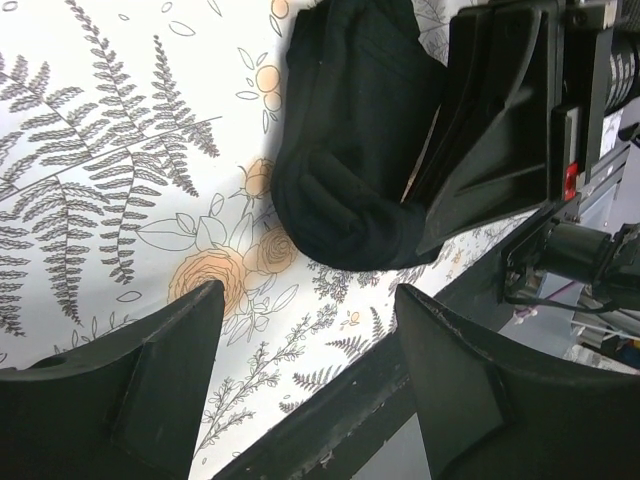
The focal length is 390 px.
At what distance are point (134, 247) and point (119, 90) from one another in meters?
0.059

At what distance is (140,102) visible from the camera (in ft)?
0.464

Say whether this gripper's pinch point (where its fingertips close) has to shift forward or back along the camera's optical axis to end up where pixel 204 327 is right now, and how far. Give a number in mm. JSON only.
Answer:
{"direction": "back", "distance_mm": 26}

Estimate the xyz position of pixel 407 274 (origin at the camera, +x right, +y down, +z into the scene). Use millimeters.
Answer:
(71, 23, 294)

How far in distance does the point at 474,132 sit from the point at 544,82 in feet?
0.116

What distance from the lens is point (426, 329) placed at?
10.9cm

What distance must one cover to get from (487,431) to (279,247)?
14.6 cm

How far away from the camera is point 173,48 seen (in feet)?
0.470

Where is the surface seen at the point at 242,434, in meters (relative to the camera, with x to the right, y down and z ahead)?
(-0.041, 0.112, 0.228)

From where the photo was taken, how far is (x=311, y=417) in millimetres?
269

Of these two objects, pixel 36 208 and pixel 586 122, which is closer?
pixel 36 208

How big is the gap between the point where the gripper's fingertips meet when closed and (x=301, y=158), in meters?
0.065

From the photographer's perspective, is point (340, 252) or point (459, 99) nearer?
point (340, 252)

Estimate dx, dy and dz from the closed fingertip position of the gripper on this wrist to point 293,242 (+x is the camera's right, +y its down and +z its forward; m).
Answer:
(-0.008, -0.019, 0.041)

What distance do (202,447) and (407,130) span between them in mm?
204

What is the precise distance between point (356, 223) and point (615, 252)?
36.9 cm

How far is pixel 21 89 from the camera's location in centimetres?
11.9

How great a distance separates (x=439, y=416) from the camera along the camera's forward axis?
9.8cm

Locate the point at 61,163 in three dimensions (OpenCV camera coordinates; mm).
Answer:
(-85, -27, 131)

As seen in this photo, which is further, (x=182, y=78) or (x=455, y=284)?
(x=455, y=284)

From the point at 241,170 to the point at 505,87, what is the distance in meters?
0.127

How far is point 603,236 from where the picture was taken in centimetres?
41.8

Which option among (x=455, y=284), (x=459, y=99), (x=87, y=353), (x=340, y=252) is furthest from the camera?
(x=455, y=284)

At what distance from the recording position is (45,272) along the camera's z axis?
0.137 metres

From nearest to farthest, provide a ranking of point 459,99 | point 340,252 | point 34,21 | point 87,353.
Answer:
point 87,353
point 34,21
point 340,252
point 459,99

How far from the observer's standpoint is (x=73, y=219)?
0.138m

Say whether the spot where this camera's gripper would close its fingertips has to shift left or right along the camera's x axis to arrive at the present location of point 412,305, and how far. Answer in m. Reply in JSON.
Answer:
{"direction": "right", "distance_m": 0.033}
